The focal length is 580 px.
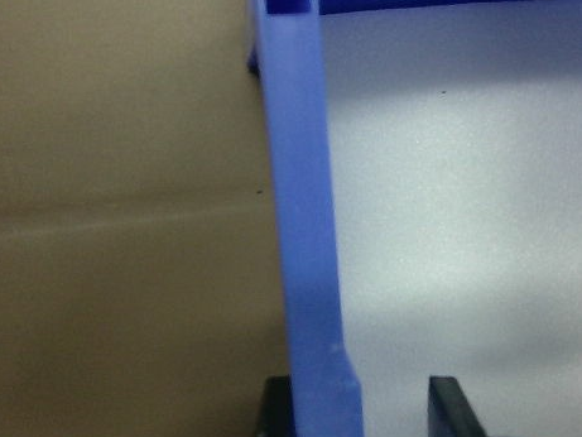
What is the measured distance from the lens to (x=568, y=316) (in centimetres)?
24.7

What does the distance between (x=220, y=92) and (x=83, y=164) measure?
60 mm

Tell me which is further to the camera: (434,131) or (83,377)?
(83,377)

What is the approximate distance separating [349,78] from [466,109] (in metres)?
0.048

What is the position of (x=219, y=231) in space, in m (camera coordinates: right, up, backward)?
(-0.029, -0.005, -0.239)

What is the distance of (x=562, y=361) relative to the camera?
0.251 m

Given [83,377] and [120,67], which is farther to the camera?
[83,377]

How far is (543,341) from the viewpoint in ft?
0.815

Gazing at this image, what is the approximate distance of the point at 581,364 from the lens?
0.252 meters

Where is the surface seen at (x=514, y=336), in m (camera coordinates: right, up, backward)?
(0.096, -0.051, -0.247)

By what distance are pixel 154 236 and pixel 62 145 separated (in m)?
0.049

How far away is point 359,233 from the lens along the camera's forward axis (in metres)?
0.230

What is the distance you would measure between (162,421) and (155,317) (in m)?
0.047

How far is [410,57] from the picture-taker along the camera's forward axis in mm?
218

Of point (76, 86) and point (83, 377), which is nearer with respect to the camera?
point (76, 86)

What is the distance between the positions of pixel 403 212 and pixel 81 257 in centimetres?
12.9

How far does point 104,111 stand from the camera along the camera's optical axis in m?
0.227

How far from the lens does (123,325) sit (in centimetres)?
24.5

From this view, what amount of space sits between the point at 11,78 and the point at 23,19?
2.2 cm

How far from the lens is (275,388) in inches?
5.93

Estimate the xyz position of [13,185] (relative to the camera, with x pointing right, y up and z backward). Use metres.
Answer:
(-0.107, 0.013, -0.230)
